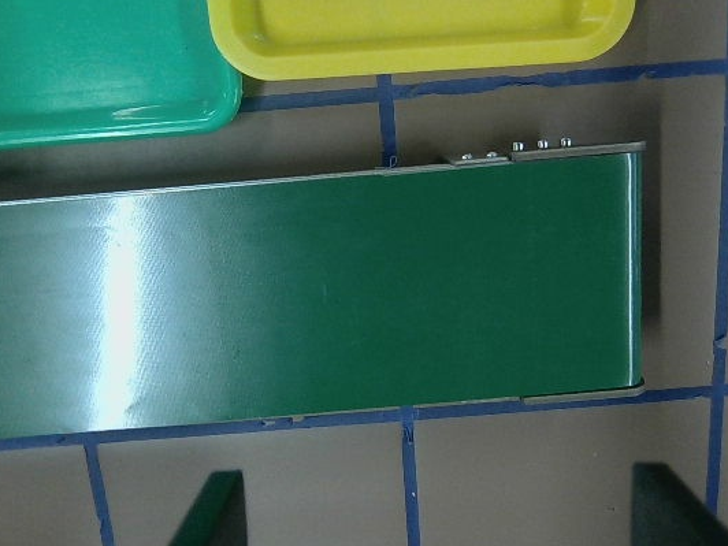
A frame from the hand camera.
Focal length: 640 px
[INFO] closer: pixel (x=167, y=247) or pixel (x=720, y=513): pixel (x=167, y=247)
[INFO] distance camera to pixel (x=441, y=13) (meters): 0.412
[INFO] straight-line distance pixel (x=441, y=13) to pixel (x=720, y=513) (meters): 0.446
